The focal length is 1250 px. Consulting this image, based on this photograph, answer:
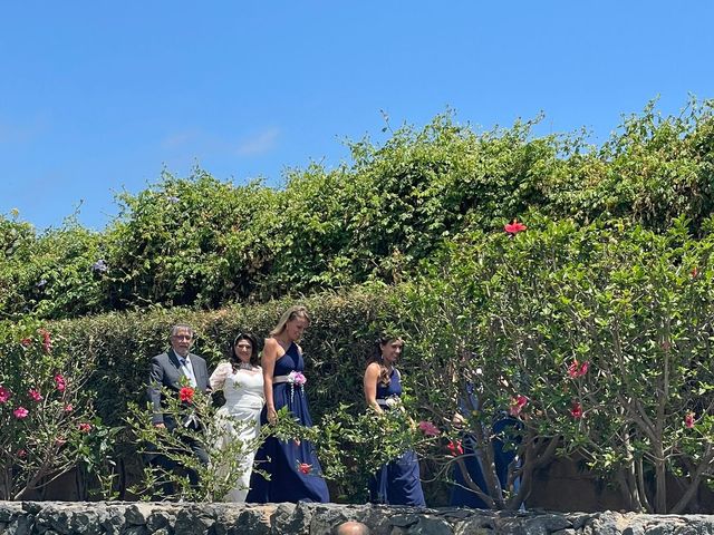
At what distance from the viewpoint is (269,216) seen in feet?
44.4

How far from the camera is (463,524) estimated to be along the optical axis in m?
6.97

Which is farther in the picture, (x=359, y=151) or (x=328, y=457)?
(x=359, y=151)

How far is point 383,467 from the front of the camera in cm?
943

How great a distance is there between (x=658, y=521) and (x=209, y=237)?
8.56 metres

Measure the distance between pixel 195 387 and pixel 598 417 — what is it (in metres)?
3.63

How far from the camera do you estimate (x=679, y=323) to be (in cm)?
663

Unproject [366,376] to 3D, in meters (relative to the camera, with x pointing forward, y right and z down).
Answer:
(9.53, 0.07, 0.83)

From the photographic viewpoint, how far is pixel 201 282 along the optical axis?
13609mm

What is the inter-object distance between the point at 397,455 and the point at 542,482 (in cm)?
185

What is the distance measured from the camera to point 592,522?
6449 millimetres

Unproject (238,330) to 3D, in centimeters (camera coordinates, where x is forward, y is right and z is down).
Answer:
(1112, -106, 56)

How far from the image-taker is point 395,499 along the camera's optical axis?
9.41 meters

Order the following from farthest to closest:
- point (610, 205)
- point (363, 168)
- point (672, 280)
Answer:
point (363, 168), point (610, 205), point (672, 280)

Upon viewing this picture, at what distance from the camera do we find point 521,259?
7137 mm

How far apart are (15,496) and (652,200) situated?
20.8 ft

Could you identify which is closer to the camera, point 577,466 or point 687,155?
point 577,466

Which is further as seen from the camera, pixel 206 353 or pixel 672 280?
pixel 206 353

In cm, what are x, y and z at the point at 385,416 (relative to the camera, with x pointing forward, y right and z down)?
(809, 18, 97)

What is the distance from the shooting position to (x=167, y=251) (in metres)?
14.1

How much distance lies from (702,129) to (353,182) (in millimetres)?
3771

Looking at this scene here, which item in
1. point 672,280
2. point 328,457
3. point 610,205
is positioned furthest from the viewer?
point 610,205

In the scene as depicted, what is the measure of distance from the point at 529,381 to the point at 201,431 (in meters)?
2.98
